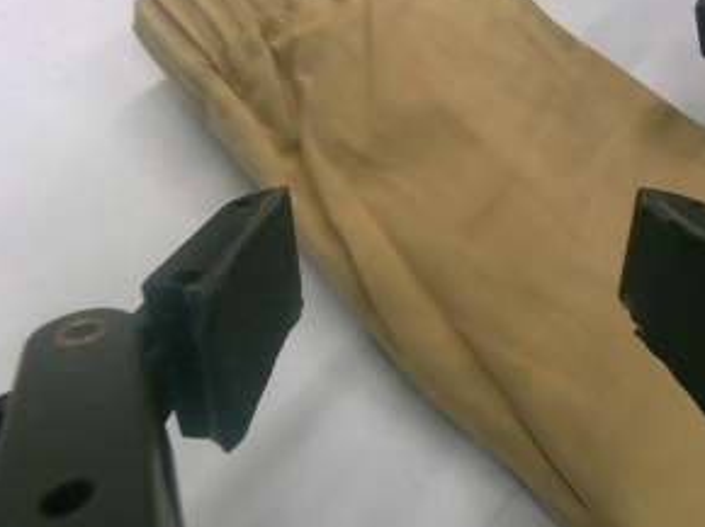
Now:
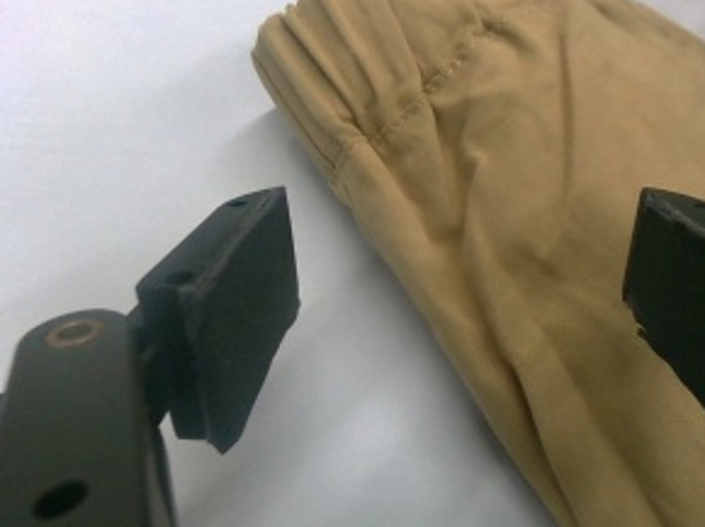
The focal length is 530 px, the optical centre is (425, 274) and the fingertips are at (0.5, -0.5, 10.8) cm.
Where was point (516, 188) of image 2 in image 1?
[333, 99]
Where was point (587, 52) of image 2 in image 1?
out of view
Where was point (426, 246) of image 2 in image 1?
[275, 157]
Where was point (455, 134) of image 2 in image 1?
[289, 68]
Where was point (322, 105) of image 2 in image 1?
[185, 56]
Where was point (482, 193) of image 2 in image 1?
[309, 107]
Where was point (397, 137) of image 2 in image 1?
[247, 76]
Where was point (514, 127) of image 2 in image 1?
[327, 54]
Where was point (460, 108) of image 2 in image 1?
[289, 46]
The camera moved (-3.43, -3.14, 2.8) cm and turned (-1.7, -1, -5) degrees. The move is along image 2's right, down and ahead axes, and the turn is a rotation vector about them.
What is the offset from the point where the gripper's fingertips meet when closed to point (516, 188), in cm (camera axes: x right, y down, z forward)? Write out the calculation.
Match in image 1: (333, 99)
Lens distortion: small
Corrected for the turn = (333, 99) rotated by (1.7, 1, 5) degrees = (358, 75)
Disparity in x = 358 - 516 = -158 px
Pixels from centre = 358 - 425 = -67 px
Depth = (focal length * move right - pixels from centre * move ahead) / disparity = (530 * (-3.43) - (-67) * 2.8) / (-158) = (-1817.9 - (-187.6)) / (-158) = -1630.3 / (-158) = 10.3 cm
Right of the camera = (x - centre x) * depth / focal length = (516 - 425) * 10.3 / 530 = 1.8 cm
Down from the camera = (y - centre y) * depth / focal length = (188 - 274) * 10.3 / 530 = -1.7 cm
Offset = (right, down, depth) - fingertips = (1.8, -1.7, 10.3) - (0.5, -0.5, 10.8) = (1.3, -1.2, -0.5) cm
Between the fingers? maybe
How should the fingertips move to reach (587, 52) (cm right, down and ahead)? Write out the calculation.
Match in image 1: out of view, so can't triangulate
Depth: about 11.8 cm
Right of the camera = (x - centre x) * depth / focal length = (587 - 425) * 11.8 / 530 = 3.6 cm
Down from the camera = (y - centre y) * depth / focal length = (52 - 274) * 11.8 / 530 = -4.9 cm
Offset = (right, down, depth) - fingertips = (3.6, -4.9, 11.8) - (0.5, -0.5, 10.8) = (3.1, -4.4, 1.0) cm
Between the fingers? no
